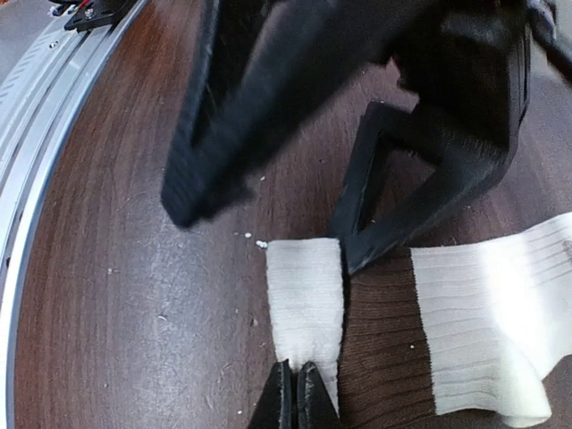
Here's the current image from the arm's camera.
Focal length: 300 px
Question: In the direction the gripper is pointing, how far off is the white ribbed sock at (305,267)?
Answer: Approx. 3.5 centimetres.

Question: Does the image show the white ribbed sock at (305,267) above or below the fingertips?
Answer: Above.

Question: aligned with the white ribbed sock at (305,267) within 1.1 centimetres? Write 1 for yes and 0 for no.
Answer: 0

